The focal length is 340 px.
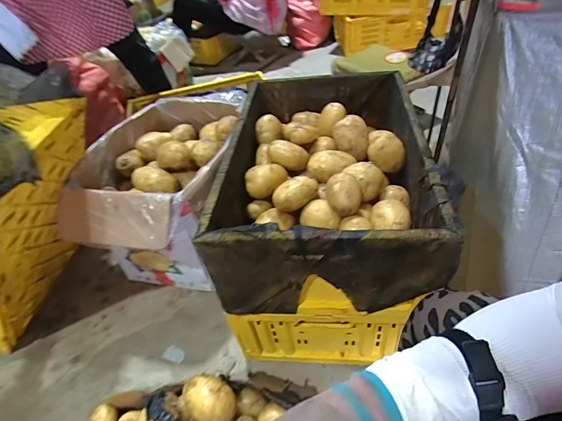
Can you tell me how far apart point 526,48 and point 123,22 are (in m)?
1.386

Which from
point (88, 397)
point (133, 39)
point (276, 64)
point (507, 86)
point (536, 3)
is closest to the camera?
point (536, 3)

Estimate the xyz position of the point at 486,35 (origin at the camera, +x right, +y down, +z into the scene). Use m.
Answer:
(0.276, -0.235, 0.458)

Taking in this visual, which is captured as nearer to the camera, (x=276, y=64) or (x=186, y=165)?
(x=186, y=165)

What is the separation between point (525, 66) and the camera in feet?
1.442

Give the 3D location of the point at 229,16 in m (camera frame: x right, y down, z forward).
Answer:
(-0.309, -1.155, 2.035)

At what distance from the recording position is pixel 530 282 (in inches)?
22.69

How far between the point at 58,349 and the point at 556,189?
1.147 m

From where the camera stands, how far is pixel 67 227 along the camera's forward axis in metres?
0.804

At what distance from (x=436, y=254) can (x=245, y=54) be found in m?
2.125

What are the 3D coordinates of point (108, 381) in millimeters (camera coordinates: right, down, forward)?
(-422, 417, 834)

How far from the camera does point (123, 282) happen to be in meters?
1.039

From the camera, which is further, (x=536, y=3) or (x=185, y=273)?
(x=185, y=273)

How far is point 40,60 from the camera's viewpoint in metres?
1.251

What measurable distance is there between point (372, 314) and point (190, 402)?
36.0 centimetres

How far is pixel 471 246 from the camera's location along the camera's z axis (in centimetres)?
58.2

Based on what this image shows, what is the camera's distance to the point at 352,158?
750 mm

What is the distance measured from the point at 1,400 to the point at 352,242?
939mm

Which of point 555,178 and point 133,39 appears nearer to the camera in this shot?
point 555,178

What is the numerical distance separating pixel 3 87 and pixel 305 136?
659 mm

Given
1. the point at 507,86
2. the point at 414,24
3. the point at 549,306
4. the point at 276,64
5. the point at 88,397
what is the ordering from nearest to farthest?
the point at 549,306, the point at 507,86, the point at 88,397, the point at 414,24, the point at 276,64

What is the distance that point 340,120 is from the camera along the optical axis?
32.00 inches

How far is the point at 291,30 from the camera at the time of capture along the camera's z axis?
90.03 inches
